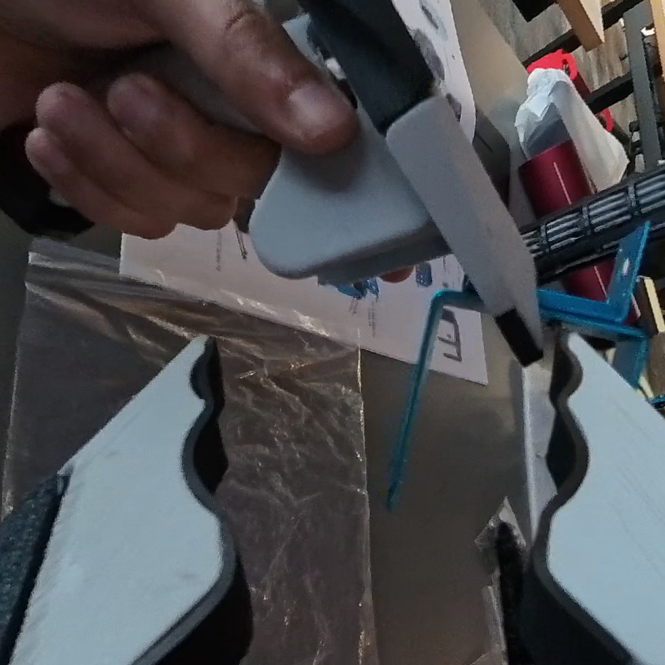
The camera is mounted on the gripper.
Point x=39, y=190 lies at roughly 18 cm from the camera.
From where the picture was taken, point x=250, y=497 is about 26 cm away.
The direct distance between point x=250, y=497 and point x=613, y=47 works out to 546 cm.
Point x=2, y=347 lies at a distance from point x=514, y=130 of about 56 cm.
